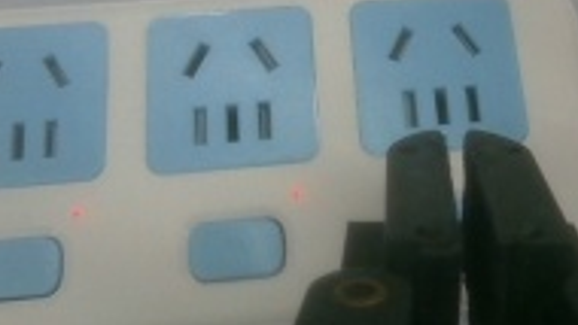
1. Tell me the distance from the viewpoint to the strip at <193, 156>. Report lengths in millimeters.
~135 millimeters
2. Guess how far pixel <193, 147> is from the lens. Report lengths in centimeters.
~13.5 centimeters
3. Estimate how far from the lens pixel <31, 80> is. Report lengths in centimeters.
~14.2 centimeters
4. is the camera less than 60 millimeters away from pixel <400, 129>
No
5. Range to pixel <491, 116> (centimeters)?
~13.0 centimeters
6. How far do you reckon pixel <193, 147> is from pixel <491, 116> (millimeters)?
~60 millimeters
